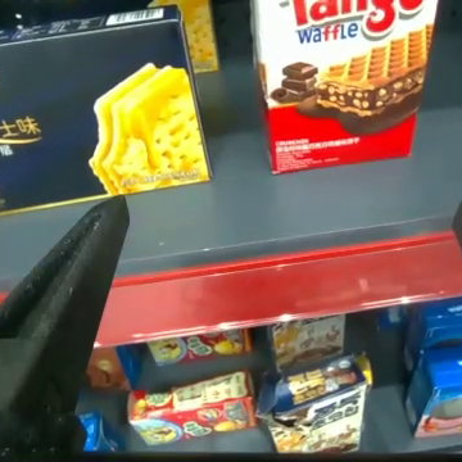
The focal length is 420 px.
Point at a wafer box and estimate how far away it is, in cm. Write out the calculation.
Pixel: (342, 77)
Edges: (261, 86), (424, 86)
Size in pixels = 424 - 261 = 163 px
Physical size: about 10.1 cm
Depth = focal length * physical size / size in pixels = 420 * 10.1 / 163 = 26.0 cm
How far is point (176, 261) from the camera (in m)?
0.244
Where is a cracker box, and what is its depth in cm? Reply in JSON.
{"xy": [53, 122], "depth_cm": 24.4}
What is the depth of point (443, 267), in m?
0.247
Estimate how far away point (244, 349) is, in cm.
64.8
